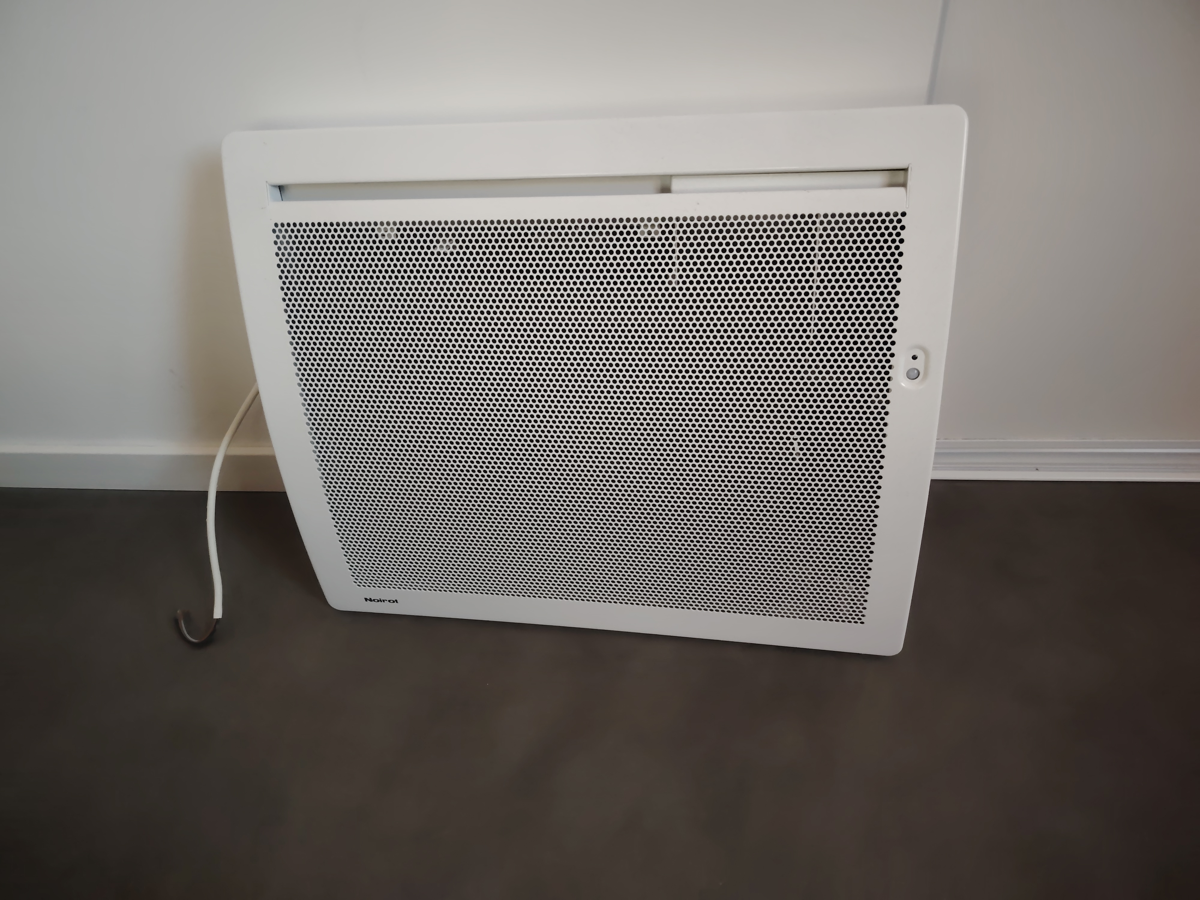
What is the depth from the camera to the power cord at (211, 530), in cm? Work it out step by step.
Opposite edges: (256, 383), (192, 644)
Real size across the view: about 28.0 cm
Size in the image = sqrt((256 - 192)^2 + (644 - 383)^2) = 269 px
Focal length: about 830 px
Depth = focal length * real size / size in the image = 830 * 28.0 / 269 = 86.4 cm
